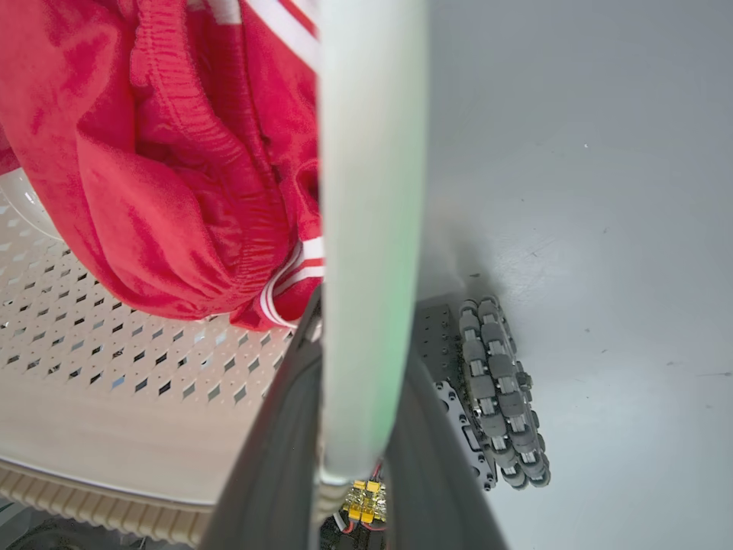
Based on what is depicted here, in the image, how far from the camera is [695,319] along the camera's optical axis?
0.418 meters

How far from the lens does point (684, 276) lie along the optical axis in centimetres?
40.1

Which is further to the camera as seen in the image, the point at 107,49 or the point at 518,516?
the point at 518,516

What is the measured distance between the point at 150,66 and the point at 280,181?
0.223 feet

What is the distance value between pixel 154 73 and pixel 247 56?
0.039m

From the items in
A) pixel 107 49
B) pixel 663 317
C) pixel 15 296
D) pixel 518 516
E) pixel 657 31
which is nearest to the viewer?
pixel 107 49

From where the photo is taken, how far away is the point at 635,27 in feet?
1.065

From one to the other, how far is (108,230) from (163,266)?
0.086 feet

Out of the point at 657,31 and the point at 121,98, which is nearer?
the point at 121,98

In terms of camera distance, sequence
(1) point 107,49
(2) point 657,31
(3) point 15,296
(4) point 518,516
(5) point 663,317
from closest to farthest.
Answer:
(1) point 107,49 → (3) point 15,296 → (2) point 657,31 → (5) point 663,317 → (4) point 518,516

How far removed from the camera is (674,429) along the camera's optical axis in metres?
0.488

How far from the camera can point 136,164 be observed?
0.138 meters

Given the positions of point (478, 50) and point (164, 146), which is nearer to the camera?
point (164, 146)

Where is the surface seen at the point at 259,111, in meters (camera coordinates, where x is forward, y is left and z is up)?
(0.166, 0.048, 0.073)

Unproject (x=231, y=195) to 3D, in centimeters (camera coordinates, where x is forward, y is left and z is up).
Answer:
(15.7, 5.7, 3.4)

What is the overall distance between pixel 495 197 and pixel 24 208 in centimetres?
39.8

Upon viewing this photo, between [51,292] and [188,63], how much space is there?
0.520 feet

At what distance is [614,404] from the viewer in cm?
48.9

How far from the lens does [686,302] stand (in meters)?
0.412

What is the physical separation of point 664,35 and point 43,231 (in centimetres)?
50.5

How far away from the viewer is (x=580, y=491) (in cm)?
57.1

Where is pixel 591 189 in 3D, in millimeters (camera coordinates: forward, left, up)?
(382, -221, 85)

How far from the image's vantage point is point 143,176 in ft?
0.452
